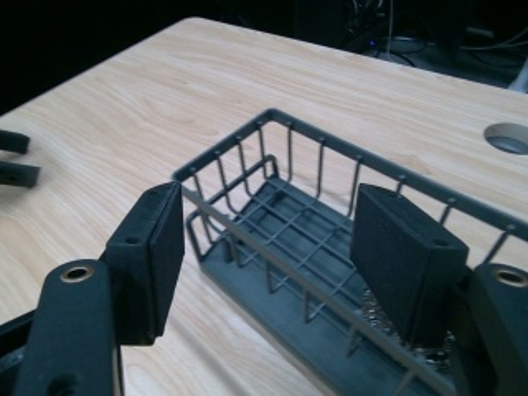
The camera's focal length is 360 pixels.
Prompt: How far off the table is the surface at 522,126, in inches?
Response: 0.0 inches

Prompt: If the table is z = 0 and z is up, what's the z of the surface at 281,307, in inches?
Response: 0.7 inches

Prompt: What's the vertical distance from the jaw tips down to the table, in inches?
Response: 6.3 inches

